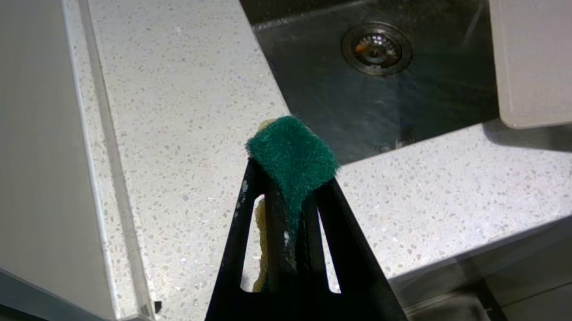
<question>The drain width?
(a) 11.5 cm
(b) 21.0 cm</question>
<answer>(a)</answer>
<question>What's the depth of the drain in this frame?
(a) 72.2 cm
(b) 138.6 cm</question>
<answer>(a)</answer>
